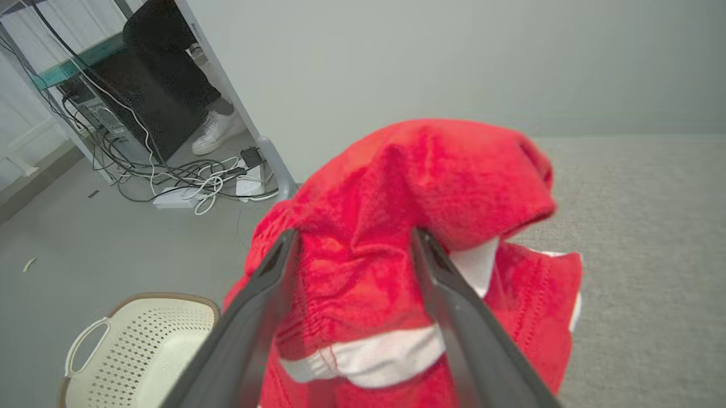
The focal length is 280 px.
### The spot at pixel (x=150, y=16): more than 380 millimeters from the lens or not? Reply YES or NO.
YES.

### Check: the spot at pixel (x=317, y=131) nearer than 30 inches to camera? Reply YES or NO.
YES.

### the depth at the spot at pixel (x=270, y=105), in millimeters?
Approximately 619 millimeters.

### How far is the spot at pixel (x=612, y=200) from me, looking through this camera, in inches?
Approximately 8.4 inches.

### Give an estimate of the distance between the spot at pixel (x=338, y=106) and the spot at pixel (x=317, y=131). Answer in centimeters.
Approximately 9.1 centimeters.

